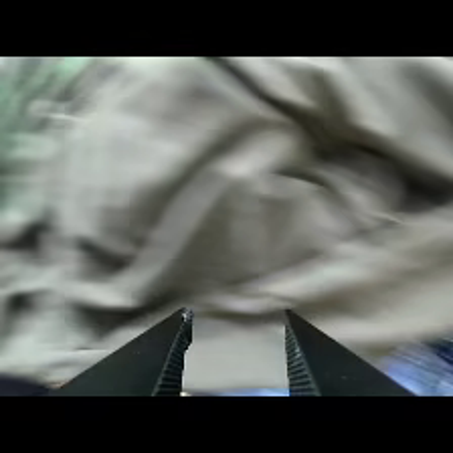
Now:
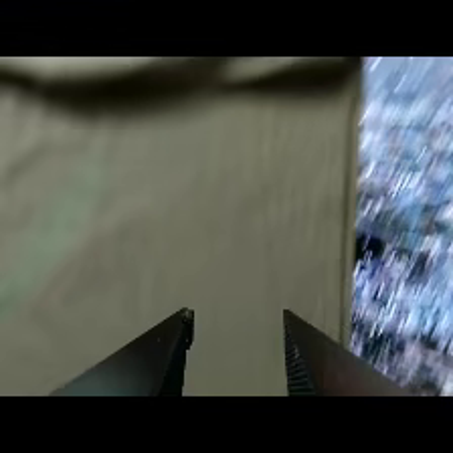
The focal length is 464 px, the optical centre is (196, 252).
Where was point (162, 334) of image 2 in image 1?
on the gripper
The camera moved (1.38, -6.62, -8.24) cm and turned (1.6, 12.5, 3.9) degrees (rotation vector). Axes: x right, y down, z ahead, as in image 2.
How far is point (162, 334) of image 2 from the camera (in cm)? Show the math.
In image 1: it moves with the camera, so can't triangulate
Depth: about 13.9 cm
